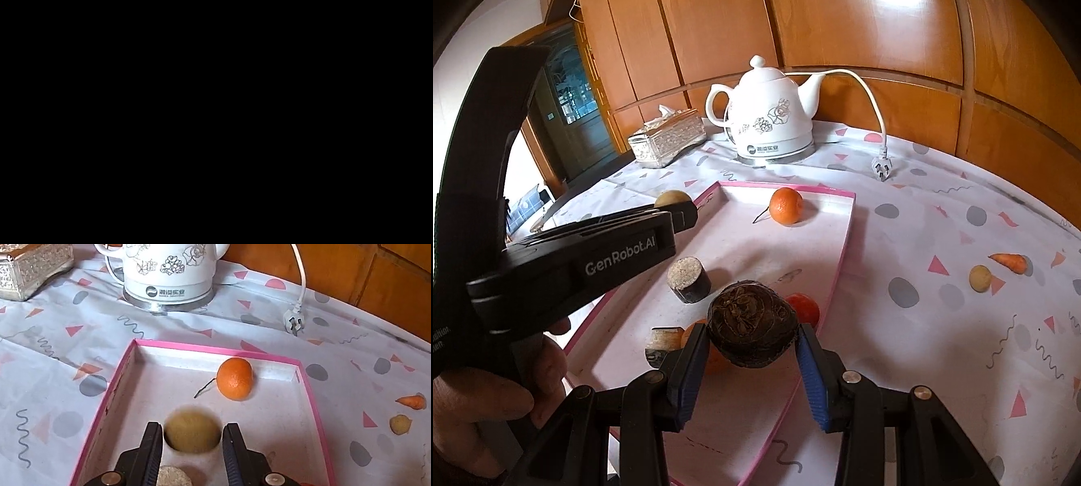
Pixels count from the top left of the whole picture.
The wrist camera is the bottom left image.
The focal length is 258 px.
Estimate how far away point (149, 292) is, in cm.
36.3
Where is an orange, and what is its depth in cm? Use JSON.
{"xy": [234, 378], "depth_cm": 23.3}
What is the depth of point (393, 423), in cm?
23.5
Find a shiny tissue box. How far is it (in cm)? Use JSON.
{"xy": [28, 262], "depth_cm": 36.4}
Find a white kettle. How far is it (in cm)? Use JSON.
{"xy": [169, 250], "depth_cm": 31.9}
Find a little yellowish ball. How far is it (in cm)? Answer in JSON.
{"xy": [400, 424], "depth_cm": 22.5}
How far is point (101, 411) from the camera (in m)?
0.199
